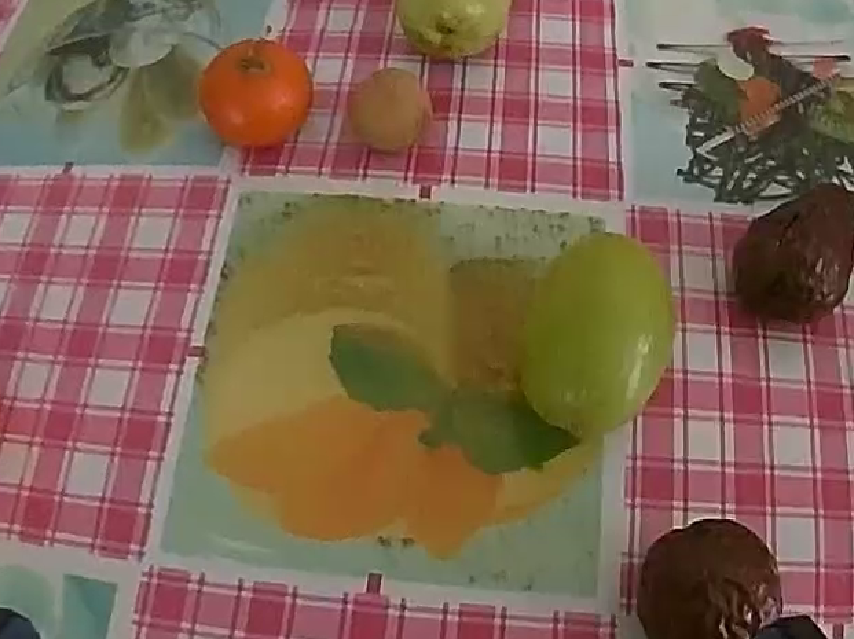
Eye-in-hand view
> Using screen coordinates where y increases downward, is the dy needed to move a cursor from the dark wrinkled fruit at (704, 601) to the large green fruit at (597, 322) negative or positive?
negative
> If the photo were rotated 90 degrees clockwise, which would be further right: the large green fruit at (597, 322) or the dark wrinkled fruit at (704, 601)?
the large green fruit
